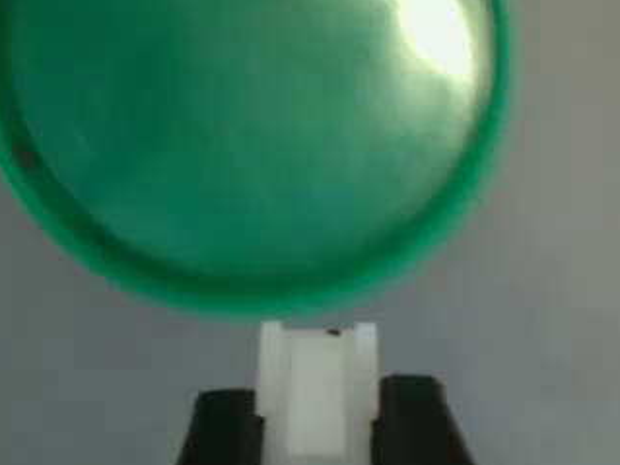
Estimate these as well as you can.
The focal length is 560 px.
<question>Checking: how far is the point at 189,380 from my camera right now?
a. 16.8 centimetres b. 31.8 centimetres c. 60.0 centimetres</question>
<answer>a</answer>
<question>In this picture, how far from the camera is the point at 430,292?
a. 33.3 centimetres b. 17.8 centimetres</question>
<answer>b</answer>
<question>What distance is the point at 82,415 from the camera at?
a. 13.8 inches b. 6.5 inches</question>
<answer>b</answer>
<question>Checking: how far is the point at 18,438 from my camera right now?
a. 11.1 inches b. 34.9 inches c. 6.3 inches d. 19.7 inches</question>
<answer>c</answer>
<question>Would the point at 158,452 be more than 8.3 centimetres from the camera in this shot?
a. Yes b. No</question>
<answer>a</answer>
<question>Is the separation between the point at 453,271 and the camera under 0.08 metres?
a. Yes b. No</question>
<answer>b</answer>
